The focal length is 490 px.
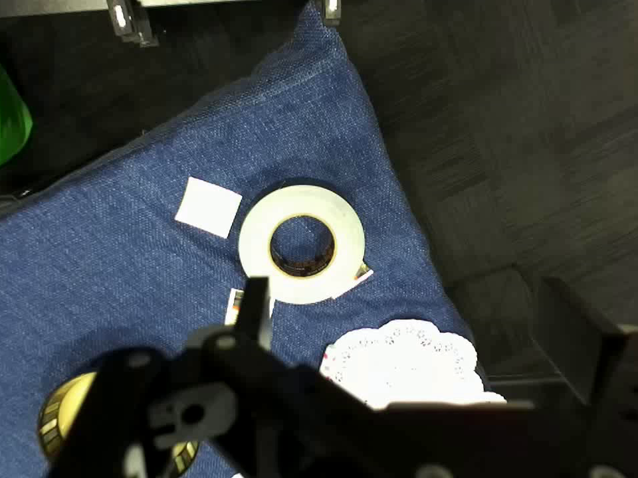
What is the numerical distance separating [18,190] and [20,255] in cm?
83.9

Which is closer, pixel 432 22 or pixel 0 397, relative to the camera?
pixel 0 397

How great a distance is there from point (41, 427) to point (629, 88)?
1.595m

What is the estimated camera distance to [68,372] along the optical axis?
63.4 centimetres

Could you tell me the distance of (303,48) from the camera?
54.6 centimetres

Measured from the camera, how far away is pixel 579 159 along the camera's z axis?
144.2 cm

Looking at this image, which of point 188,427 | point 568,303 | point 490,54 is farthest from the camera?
point 490,54

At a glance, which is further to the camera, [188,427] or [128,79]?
[128,79]

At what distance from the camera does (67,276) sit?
0.588 metres

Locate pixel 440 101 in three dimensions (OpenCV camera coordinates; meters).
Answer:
(0.332, -0.376, 1.339)

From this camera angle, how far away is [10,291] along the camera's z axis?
0.587m

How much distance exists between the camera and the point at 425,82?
4.320ft

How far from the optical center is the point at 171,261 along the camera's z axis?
0.596m

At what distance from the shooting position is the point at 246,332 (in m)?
0.123

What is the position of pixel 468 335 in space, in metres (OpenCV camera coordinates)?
(0.214, 0.138, 0.701)

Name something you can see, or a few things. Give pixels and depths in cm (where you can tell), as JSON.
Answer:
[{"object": "white doily", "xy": [410, 361], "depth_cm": 69.6}, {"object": "bowl", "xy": [69, 399]}]

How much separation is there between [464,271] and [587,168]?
1.515ft

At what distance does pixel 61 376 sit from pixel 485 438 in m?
0.676
